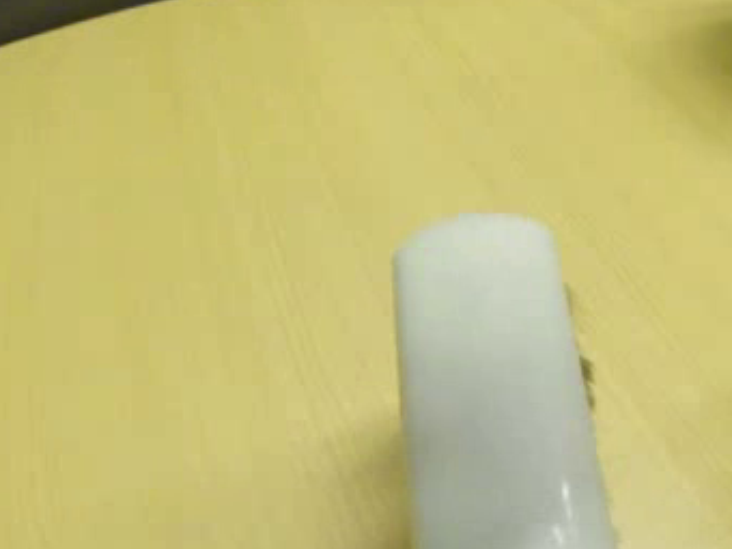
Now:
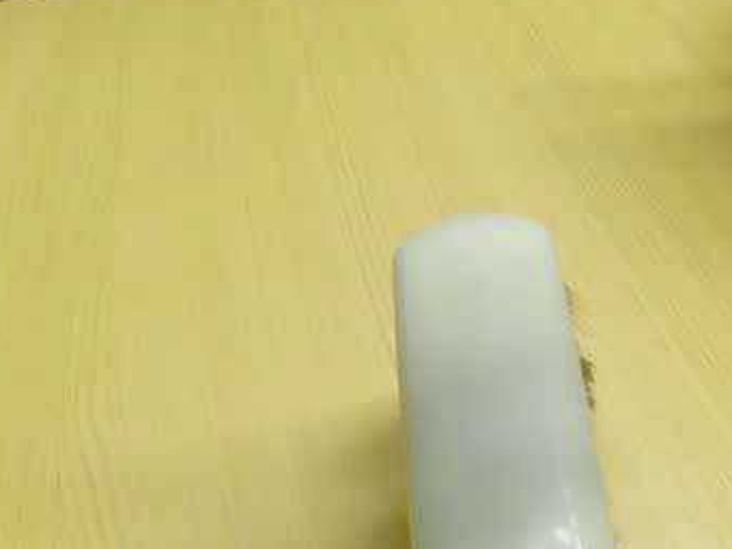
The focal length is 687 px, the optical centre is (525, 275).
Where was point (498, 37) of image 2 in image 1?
[426, 65]
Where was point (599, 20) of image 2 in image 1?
[532, 36]
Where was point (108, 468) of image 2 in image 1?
out of view
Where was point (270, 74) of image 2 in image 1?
[191, 128]
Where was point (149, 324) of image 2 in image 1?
[88, 412]
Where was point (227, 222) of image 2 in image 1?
[156, 296]
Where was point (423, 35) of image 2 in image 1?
[347, 71]
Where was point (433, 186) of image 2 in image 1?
[366, 237]
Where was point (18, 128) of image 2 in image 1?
out of view
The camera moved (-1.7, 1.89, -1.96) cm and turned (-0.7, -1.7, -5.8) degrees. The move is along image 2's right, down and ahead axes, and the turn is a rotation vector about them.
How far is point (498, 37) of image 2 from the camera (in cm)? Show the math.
Match in image 1: (426, 65)
Lens distortion: too large to triangulate
Depth: about 43.1 cm
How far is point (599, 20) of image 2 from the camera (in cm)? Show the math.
Match in image 1: (532, 36)
Lens distortion: too large to triangulate
Depth: about 46.5 cm
